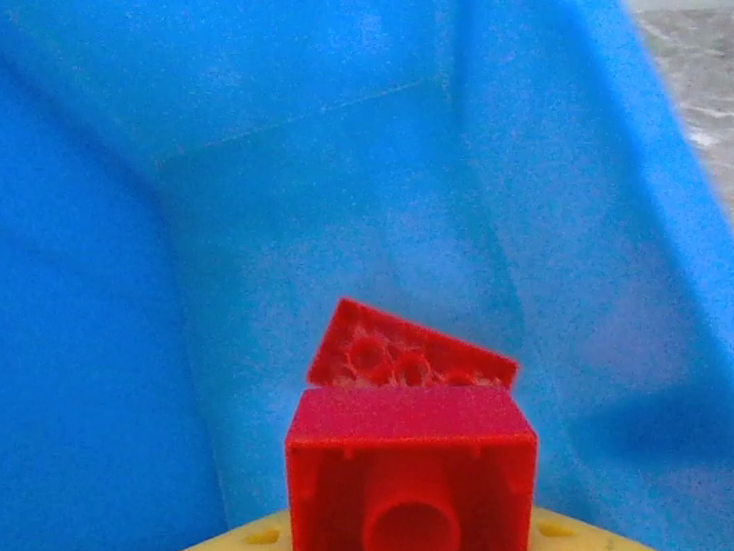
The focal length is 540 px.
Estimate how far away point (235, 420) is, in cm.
20.1
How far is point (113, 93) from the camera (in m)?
0.182
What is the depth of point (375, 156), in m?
0.220
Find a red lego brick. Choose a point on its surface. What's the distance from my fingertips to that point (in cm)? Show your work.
Where the fingertips would meet: at (406, 536), depth ~ 9.3 cm
Red lego brick: at (413, 479), depth ~ 6.3 cm
Forward = object depth - fingertip depth = 6.3 - 9.3 = -3.0 cm
Right of the fingertips ~ 0.0 cm
Down from the fingertips ~ -1.8 cm
Distance = sqrt(forward**2 + right**2 + down**2) = sqrt((-3.0)**2 + 0.0**2 + (-1.8)**2) = 3.5 cm
